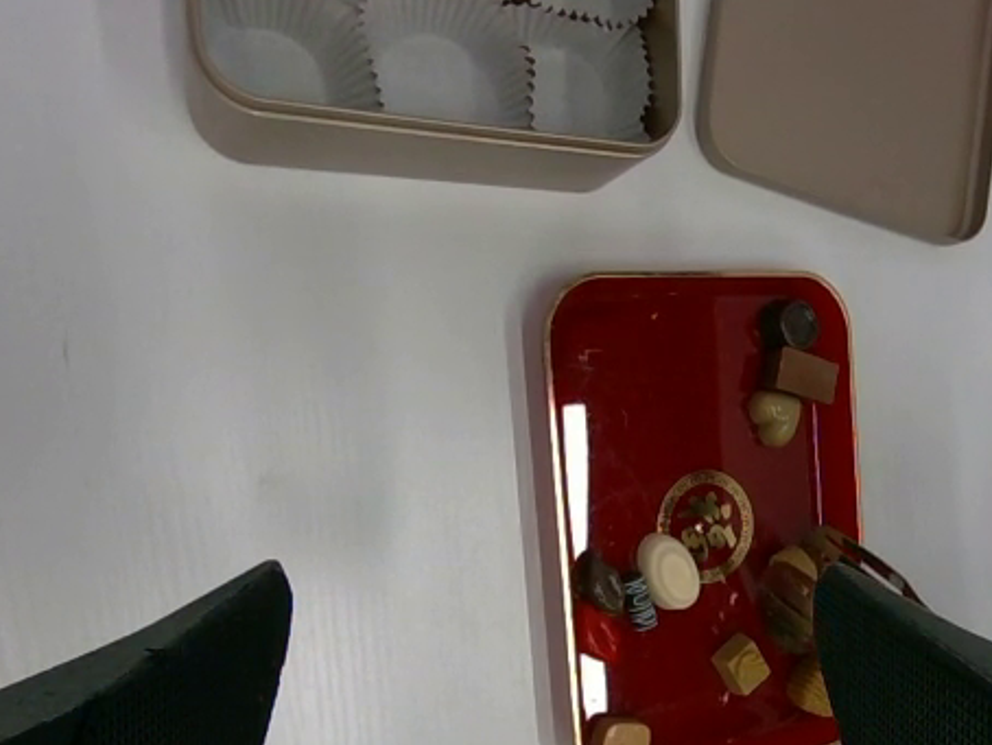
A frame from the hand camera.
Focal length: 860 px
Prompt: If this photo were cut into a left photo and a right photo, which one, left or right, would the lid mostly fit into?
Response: right

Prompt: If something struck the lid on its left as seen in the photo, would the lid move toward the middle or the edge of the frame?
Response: the edge

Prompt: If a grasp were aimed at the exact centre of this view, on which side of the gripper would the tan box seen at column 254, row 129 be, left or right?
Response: left

